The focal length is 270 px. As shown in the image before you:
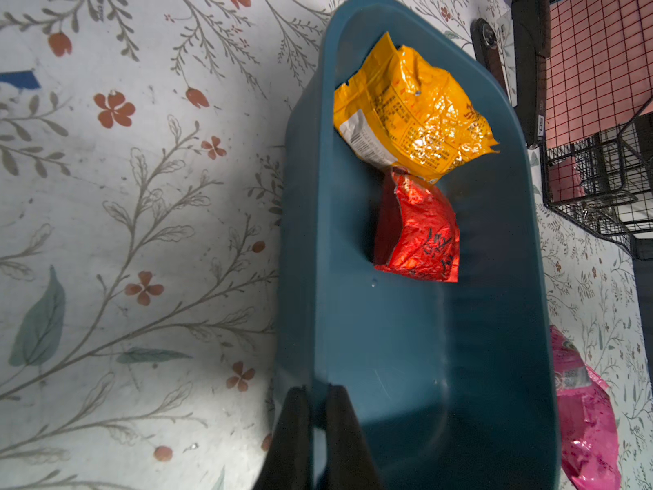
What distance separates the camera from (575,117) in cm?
35.5

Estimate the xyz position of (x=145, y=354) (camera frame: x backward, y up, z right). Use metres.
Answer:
(-0.116, -0.045, -0.080)

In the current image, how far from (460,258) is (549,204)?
250 mm

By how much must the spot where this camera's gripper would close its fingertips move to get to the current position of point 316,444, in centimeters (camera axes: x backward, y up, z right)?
(1.6, -0.4, 0.2)

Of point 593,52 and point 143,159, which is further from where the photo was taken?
point 593,52

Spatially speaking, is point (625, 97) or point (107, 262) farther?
point (625, 97)

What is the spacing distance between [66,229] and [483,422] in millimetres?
244

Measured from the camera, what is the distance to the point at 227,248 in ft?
0.46

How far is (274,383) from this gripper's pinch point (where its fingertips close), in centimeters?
5.3

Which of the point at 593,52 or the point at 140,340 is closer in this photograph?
the point at 140,340

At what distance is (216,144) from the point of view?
0.474 feet

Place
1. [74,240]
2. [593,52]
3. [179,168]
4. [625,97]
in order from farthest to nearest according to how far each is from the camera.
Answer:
[593,52], [625,97], [179,168], [74,240]

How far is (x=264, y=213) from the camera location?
15.5 cm

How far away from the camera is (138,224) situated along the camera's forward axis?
0.396ft

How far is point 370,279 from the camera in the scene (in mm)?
179

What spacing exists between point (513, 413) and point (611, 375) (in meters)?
0.39

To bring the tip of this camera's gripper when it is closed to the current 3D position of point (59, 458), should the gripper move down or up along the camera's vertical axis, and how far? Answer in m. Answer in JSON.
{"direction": "down", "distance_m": 0.025}

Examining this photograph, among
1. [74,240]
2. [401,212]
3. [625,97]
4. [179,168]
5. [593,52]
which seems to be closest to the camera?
[74,240]

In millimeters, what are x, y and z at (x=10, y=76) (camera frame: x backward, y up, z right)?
(-103, 63, -126)

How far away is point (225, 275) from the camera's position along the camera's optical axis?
0.456 feet

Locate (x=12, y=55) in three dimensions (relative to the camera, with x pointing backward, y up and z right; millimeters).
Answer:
(-104, 72, -127)

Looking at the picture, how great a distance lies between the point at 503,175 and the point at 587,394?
0.809ft

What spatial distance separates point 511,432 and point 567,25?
0.48 metres

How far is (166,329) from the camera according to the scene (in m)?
0.12

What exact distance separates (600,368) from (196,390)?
1.697ft

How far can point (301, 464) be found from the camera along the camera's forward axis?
0.212ft

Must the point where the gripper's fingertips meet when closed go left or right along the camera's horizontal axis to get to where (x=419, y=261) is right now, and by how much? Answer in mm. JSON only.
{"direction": "right", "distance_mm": 60}
